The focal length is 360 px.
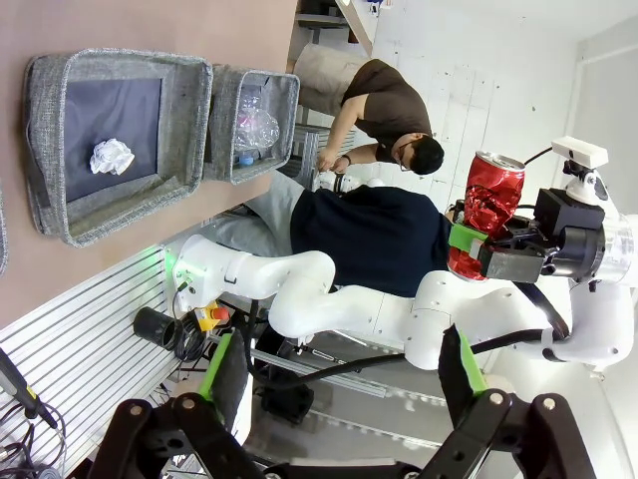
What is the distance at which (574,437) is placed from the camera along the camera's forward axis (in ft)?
0.24

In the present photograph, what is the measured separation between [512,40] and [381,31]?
128.2 cm

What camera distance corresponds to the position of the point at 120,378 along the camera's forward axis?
756 mm

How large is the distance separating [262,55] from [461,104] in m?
2.85

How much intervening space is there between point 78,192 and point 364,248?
3.328ft

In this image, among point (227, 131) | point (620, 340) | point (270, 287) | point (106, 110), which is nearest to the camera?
point (620, 340)

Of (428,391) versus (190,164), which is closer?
(190,164)

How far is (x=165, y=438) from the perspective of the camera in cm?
9.1

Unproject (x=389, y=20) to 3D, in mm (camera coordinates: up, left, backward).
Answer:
(2131, -625, -2944)

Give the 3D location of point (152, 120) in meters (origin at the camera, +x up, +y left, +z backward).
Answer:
(0.195, 0.269, -0.500)

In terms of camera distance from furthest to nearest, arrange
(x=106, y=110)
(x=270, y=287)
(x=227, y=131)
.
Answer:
(x=270, y=287), (x=227, y=131), (x=106, y=110)

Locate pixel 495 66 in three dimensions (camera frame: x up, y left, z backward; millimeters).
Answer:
(1679, -1623, -2850)

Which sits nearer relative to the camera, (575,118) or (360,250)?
(360,250)

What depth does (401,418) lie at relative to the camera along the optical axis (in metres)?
3.29

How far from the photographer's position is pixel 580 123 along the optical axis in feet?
8.55

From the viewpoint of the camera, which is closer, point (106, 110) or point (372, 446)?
point (106, 110)

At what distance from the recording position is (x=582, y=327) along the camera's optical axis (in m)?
0.38

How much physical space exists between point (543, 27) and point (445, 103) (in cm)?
134.3

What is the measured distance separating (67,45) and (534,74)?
3647 millimetres

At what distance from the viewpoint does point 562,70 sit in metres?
2.65

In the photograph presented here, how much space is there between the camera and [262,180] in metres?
0.98

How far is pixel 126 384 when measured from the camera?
2.567ft

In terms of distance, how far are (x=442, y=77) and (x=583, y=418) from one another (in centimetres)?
304.5
